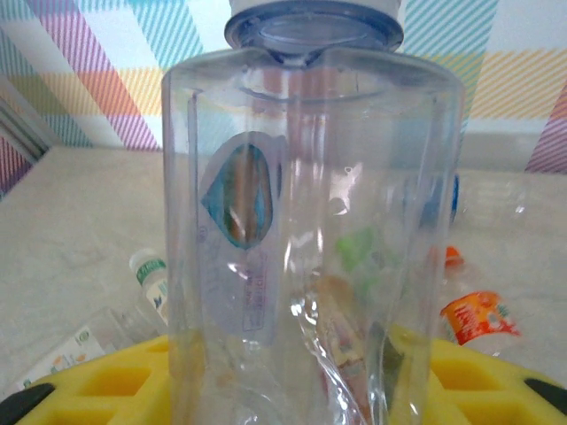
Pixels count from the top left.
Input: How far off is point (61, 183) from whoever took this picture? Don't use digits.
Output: six hundred seventy-three millimetres
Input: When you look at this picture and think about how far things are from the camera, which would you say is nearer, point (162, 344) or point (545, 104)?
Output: point (162, 344)
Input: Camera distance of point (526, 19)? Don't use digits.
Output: three hundred forty-eight millimetres
